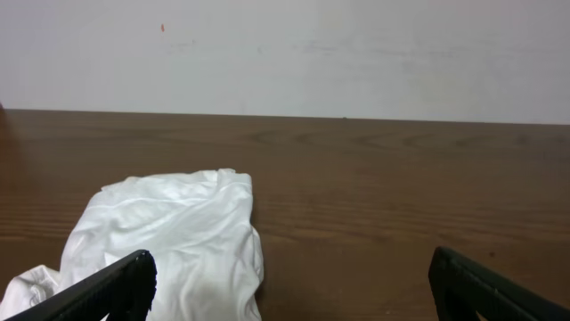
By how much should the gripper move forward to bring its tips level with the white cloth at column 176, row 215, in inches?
around 6.4 in
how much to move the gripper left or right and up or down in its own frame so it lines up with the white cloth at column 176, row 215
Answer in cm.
11.0 cm to the left, 10.3 cm down
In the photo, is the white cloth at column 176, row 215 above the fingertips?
yes
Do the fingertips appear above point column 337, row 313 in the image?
yes
